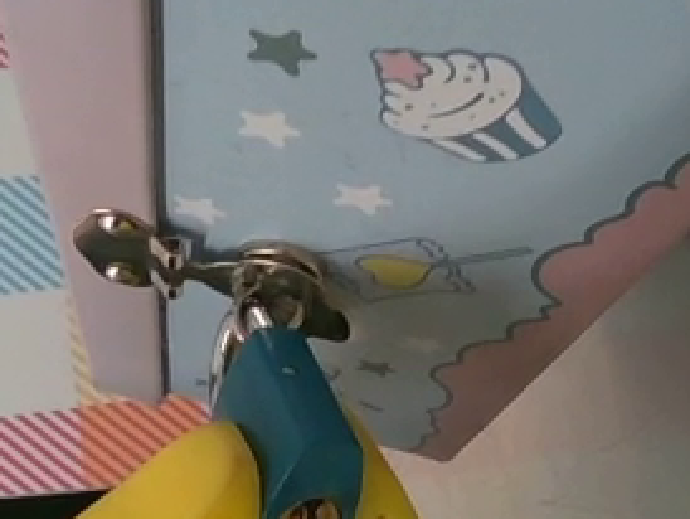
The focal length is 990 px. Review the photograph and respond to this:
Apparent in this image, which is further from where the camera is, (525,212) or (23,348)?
(23,348)

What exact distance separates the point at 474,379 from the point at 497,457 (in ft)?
0.586

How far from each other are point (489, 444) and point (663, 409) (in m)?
0.121

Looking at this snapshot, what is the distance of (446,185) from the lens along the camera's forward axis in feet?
0.366

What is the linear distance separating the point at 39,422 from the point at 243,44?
25.70 inches

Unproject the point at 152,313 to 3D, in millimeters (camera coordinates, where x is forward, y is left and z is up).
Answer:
(149, 29, -8)

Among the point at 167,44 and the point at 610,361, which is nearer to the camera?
the point at 167,44

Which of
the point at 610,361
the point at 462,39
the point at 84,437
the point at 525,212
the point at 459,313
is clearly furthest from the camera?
the point at 84,437

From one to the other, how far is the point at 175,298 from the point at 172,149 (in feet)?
0.116

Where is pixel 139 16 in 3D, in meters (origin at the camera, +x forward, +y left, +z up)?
(0.094, 0.019, 0.023)

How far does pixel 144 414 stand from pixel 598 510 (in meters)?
0.511

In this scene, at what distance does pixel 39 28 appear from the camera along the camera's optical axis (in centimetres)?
9.7

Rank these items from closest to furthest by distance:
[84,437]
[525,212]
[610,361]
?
[525,212], [610,361], [84,437]

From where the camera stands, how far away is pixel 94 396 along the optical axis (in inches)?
28.02

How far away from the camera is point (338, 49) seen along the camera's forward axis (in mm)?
95

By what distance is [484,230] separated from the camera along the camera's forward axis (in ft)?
0.388

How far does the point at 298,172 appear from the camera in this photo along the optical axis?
0.113 meters

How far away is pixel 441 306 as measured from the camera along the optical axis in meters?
0.137

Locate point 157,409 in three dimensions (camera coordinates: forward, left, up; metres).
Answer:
(0.718, 0.136, -0.109)

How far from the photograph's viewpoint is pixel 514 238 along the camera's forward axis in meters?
0.119

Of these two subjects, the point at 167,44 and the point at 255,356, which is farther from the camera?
the point at 255,356

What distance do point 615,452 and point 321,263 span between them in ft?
0.456

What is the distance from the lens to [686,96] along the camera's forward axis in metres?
0.093
